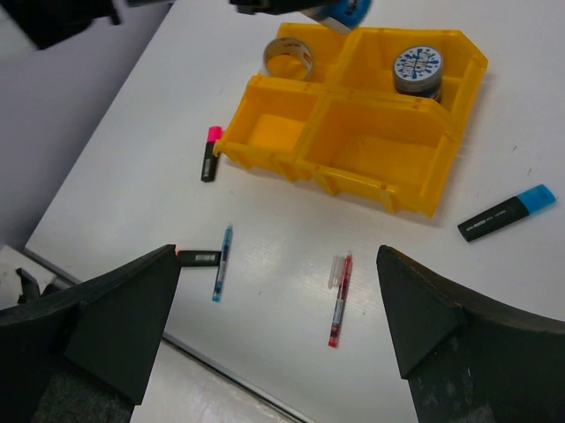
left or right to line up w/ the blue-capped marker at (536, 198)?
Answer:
right
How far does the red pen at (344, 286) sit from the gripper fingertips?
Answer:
0.317 meters
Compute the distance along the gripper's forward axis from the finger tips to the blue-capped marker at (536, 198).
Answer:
0.183 meters
